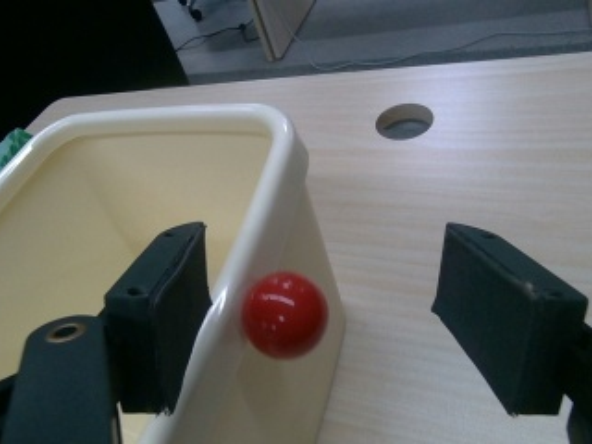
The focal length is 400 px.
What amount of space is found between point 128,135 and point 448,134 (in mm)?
251

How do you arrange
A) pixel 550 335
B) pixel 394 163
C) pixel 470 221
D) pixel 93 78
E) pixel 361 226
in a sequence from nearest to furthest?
pixel 550 335 → pixel 470 221 → pixel 361 226 → pixel 394 163 → pixel 93 78

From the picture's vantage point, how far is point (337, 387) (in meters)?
0.235

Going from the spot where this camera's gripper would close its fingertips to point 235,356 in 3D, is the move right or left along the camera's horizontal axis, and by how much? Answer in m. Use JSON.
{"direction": "left", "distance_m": 0.021}

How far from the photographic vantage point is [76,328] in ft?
0.213

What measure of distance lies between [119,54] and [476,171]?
150.6 cm

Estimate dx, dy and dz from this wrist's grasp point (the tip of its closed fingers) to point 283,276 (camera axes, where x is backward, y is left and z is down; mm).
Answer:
(-3, 9, 7)

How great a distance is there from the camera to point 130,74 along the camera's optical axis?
1519 mm

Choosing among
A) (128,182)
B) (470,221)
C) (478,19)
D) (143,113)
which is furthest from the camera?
(478,19)

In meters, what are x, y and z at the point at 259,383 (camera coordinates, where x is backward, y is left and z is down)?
(-0.150, 0.014, 0.061)

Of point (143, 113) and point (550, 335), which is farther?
point (143, 113)

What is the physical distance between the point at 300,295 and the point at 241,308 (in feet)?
0.057

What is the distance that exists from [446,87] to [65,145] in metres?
0.319

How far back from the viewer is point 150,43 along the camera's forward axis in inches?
57.30

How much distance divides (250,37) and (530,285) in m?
2.153

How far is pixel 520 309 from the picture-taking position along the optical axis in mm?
70

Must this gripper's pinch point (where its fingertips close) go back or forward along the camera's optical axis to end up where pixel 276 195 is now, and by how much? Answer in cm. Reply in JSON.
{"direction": "forward", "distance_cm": 3.1}

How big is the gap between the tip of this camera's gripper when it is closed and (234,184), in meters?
0.100

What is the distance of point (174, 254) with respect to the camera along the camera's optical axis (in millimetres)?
82

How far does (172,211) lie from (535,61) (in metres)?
0.343

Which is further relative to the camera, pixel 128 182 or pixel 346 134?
pixel 346 134

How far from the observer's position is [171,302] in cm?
7.4

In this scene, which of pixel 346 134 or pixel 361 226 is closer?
pixel 361 226

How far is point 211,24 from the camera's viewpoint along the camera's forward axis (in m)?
2.223

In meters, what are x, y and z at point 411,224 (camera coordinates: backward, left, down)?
(-0.289, -0.082, 0.002)

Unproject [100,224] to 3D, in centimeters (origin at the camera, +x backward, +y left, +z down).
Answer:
(-24.3, 12.0, 0.2)

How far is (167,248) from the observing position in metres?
0.084
